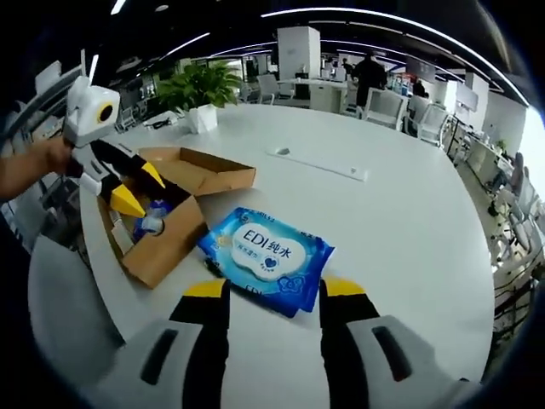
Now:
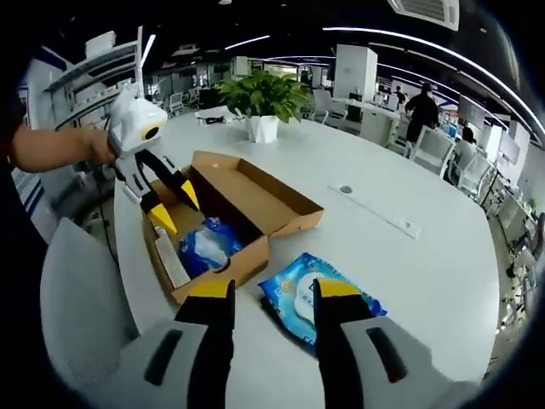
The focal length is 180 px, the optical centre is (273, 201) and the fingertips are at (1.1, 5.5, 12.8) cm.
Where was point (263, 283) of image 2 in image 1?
[200, 241]
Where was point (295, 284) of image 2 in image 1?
[230, 237]
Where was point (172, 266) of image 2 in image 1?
[123, 242]
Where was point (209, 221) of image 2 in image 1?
[154, 203]
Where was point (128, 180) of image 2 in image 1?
[85, 167]
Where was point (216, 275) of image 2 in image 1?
[156, 239]
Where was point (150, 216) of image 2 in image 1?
[112, 202]
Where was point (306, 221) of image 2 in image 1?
[236, 181]
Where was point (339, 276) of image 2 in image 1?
[273, 222]
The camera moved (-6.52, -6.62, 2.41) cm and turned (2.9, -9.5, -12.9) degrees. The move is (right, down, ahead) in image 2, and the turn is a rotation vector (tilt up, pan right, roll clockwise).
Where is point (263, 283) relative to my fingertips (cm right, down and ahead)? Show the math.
Same point in image 1: (200, 241)
Lens distortion: too large to triangulate
Depth: about 24.0 cm
Right of the camera: about -1.4 cm
Down from the camera: about 11.7 cm
Offset = (right, down, depth) - fingertips = (-1.4, 11.7, 24.0) - (1.1, 5.5, 12.8) = (-2.5, 6.2, 11.2) cm
Between the fingers? no
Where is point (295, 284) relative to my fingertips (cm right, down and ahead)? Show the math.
Same point in image 1: (230, 237)
Lens distortion: too large to triangulate
Depth: about 24.7 cm
Right of the camera: about 3.2 cm
Down from the camera: about 12.3 cm
Offset = (right, down, depth) - fingertips = (3.2, 12.3, 24.7) - (1.1, 5.5, 12.8) = (2.1, 6.8, 11.9) cm
Between the fingers? no
